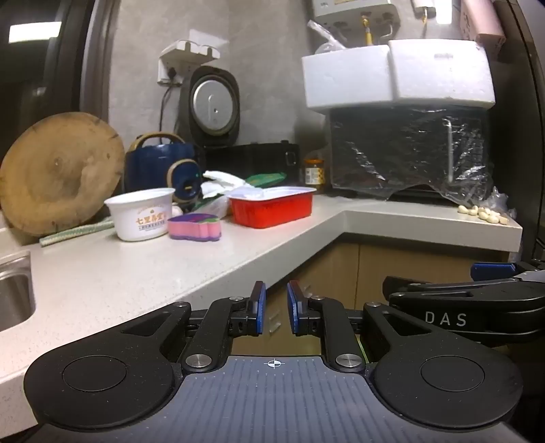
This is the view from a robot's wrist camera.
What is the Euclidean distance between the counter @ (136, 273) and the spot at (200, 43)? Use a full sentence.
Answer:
Measured in 3D, the distance from the counter @ (136, 273) to the spot at (200, 43) is 98.9 centimetres.
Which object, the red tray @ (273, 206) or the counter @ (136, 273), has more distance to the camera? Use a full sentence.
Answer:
Of the pair the red tray @ (273, 206) and the counter @ (136, 273), the one farther out is the red tray.
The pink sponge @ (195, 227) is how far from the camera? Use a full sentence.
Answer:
The distance between the camera and the pink sponge @ (195, 227) comes out to 39.7 centimetres.
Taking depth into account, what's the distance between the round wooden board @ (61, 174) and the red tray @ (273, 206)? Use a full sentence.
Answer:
The actual distance between the round wooden board @ (61, 174) and the red tray @ (273, 206) is close to 55.3 centimetres.
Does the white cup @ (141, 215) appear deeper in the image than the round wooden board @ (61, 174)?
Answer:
No
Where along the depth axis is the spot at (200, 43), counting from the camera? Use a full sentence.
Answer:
The camera is separated from the spot at (200, 43) by 82.8 centimetres.
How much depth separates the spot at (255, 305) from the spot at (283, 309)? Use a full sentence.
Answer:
Relative to the spot at (255, 305), the spot at (283, 309) is further back by 31.0 centimetres.
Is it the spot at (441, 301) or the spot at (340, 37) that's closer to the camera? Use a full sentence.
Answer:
Comparing the spot at (441, 301) with the spot at (340, 37), the nearer to the camera is the spot at (441, 301).
